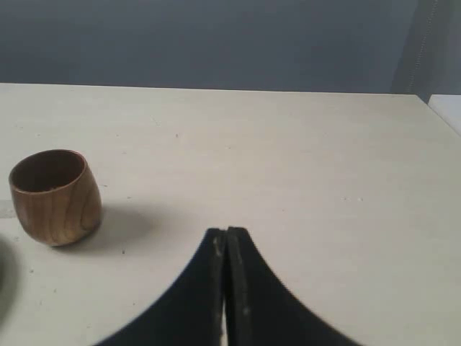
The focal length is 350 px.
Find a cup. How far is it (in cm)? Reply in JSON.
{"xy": [55, 192], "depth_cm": 30.7}
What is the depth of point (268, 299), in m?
0.075
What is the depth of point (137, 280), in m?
0.326
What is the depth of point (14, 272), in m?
0.328
